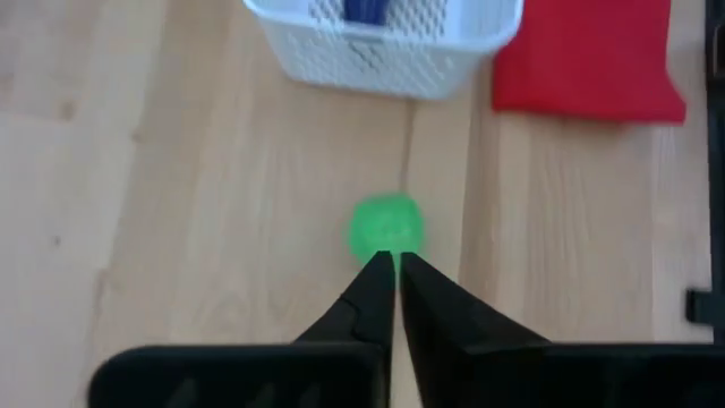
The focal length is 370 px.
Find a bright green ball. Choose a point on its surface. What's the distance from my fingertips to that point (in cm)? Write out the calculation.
Where the fingertips would meet: at (399, 272), depth ≈ 11.0 cm
Bright green ball: at (385, 227), depth ≈ 22.4 cm
Forward = object depth − fingertip depth = 22.4 − 11.0 = 11.4 cm
Right of the fingertips ≈ 0.2 cm
Down from the fingertips ≈ -0.7 cm
Distance = √(forward² + right² + down²) = √(11.4² + 0.2² + (-0.7)²) = 11.4 cm
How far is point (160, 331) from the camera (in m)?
0.240
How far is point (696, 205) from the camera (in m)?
0.274
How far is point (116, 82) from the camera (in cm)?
26.0
